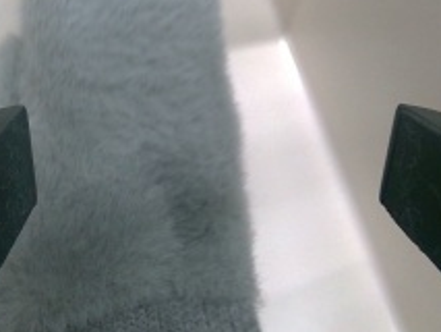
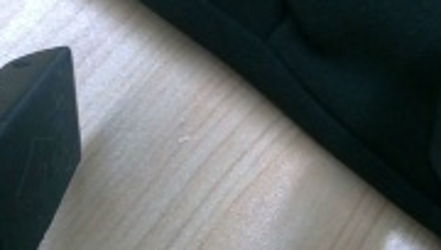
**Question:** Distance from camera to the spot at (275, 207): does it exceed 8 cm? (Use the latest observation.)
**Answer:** Yes.

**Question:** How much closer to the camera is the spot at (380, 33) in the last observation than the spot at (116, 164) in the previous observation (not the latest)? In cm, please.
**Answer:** 8.6 cm.

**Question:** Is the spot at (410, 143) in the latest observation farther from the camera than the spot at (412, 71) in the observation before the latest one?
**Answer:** No.

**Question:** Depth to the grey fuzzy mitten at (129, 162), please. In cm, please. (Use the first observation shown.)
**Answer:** 19.0 cm.

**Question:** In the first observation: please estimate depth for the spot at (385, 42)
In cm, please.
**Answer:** 19.2 cm.

